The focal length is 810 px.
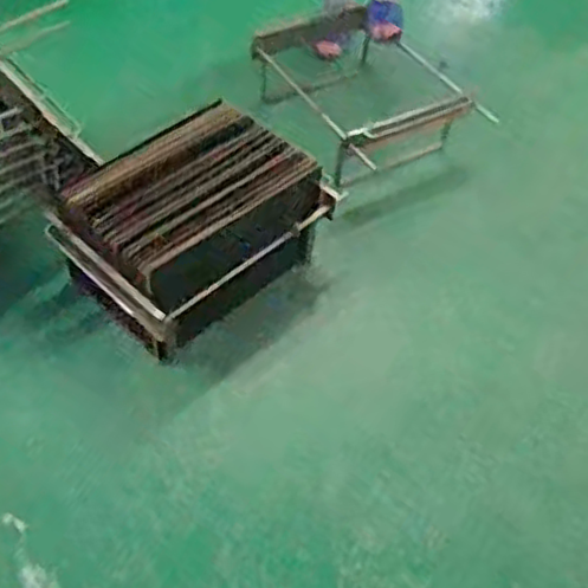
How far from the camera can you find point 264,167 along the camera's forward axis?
5.895ft

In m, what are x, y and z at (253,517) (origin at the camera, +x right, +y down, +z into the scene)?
(-0.085, 0.441, 1.646)

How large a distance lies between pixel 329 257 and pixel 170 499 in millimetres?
693

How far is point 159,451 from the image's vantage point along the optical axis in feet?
5.601

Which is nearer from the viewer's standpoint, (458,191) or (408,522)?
(408,522)

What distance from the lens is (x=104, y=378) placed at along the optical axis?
1.772 meters

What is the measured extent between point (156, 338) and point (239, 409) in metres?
0.238

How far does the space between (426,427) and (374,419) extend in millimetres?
109

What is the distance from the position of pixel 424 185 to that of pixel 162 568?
1151mm

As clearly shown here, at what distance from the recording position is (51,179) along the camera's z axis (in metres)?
1.841

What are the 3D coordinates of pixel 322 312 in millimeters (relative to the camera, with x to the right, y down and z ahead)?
(61, 42, 1930)

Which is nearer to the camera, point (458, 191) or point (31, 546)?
point (31, 546)

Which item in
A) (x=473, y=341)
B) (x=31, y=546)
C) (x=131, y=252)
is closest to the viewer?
(x=31, y=546)

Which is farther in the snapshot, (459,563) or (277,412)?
(277,412)

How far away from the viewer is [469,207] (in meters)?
2.130

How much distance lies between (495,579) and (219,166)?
0.987 meters

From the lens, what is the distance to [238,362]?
6.049ft

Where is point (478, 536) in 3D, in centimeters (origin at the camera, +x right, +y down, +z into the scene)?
(35.0, 46.8, 167.7)

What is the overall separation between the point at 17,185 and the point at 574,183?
4.765 ft

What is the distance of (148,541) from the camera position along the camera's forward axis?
1621mm

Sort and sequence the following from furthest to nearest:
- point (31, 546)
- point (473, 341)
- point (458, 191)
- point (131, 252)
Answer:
1. point (458, 191)
2. point (473, 341)
3. point (131, 252)
4. point (31, 546)

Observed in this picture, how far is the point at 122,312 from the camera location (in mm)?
1812

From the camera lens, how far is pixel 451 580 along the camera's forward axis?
1.583 metres
